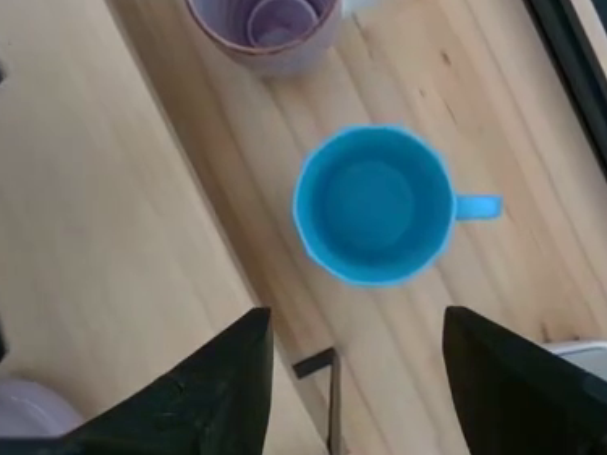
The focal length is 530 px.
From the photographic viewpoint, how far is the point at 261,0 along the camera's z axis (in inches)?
14.54

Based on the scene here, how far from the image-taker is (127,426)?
0.062m

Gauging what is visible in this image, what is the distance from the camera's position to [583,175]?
36.6 centimetres

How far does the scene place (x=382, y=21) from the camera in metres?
0.376

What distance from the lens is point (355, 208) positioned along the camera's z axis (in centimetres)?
37.7

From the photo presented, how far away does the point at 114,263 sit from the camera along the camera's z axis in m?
0.246

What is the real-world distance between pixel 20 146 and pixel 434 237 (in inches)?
8.50

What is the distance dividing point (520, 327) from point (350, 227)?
14.1cm

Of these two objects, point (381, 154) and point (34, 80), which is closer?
point (34, 80)

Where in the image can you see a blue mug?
[368,204]

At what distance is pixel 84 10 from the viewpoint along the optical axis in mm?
244

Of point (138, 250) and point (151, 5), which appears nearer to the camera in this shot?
point (138, 250)

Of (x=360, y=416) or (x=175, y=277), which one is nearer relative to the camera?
(x=175, y=277)

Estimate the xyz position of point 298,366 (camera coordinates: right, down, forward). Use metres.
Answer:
(-0.003, 0.102, 0.387)

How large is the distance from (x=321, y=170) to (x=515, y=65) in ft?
0.541

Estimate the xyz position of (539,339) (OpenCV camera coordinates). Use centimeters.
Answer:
(16.9, 8.0, 37.2)

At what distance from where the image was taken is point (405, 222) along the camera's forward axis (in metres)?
0.372

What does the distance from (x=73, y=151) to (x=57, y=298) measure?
0.069 m
